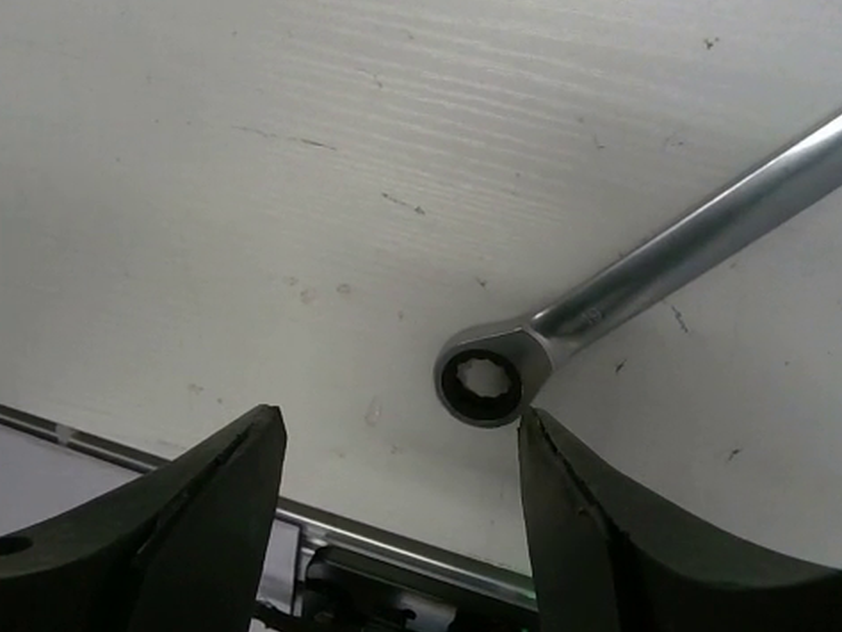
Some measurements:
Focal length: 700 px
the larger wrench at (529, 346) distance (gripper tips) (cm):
9.5
